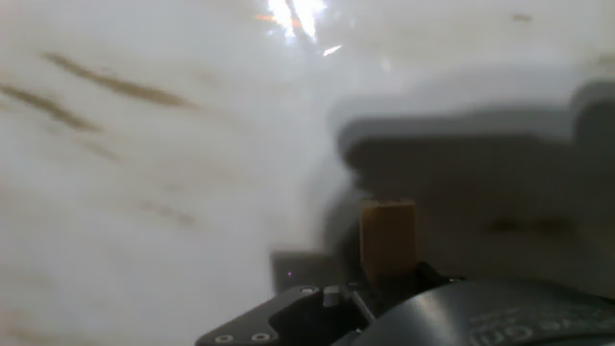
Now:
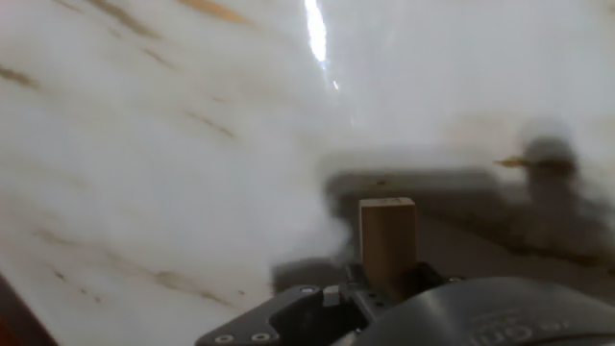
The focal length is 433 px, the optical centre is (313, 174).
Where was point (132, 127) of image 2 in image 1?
[79, 224]
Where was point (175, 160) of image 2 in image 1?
[130, 255]
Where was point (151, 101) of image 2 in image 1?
[96, 196]
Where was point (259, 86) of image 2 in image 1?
[211, 170]
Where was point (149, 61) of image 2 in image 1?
[87, 155]
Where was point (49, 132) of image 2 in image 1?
out of view
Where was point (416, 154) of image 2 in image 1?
hidden
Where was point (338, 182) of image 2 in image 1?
[309, 263]
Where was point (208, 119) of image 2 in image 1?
[159, 210]
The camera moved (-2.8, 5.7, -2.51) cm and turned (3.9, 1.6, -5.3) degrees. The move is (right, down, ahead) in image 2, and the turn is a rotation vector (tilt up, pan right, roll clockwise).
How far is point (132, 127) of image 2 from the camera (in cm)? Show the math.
Match in image 1: (79, 224)
Lens distortion: small
Corrected for the turn = (79, 224) rotated by (-3.9, -1.6, 5.3) degrees = (56, 232)
Shift in y = 232 - 127 = 105 px
Pixels from centre = 232 - 174 = 58 px
Depth = (focal length * move down - pixels from centre * move ahead) / shift = (433 * 5.7 - 58 * (-2.51)) / 105 = (2468.1 - (-145.58)) / 105 = 2613.68 / 105 = 24.9 cm
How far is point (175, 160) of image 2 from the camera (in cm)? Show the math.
Match in image 1: (130, 255)
Lens distortion: small
Corrected for the turn = (130, 255) rotated by (-3.9, -1.6, 5.3) degrees = (105, 269)
Shift in y = 269 - 160 = 109 px
Pixels from centre = 269 - 174 = 95 px
Depth = (focal length * move down - pixels from centre * move ahead) / shift = (433 * 5.7 - 95 * (-2.51)) / 109 = (2468.1 - (-238.45)) / 109 = 2706.55 / 109 = 24.8 cm
